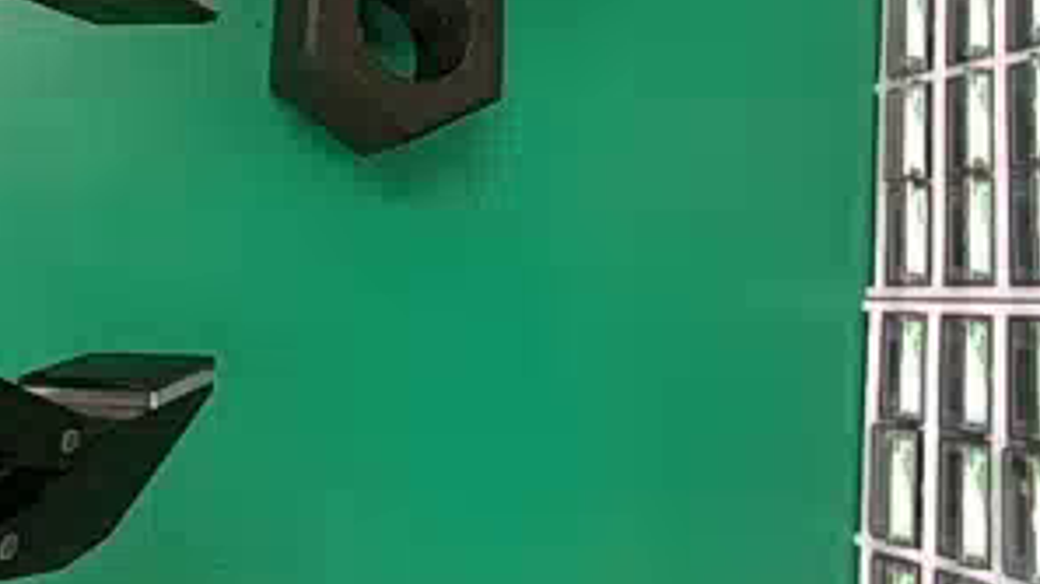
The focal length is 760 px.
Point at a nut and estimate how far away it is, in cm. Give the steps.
Pixel: (327, 54)
Endpoints: (274, 31), (502, 31)
Size in pixels = 502 - 274 = 228 px
Actual size: about 9.2 cm
Distance = focal length * actual size / size in pixels = 760 * 9.2 / 228 = 30.7 cm
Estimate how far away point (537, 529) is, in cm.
37.2
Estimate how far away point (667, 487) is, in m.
0.426
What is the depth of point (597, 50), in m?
0.426
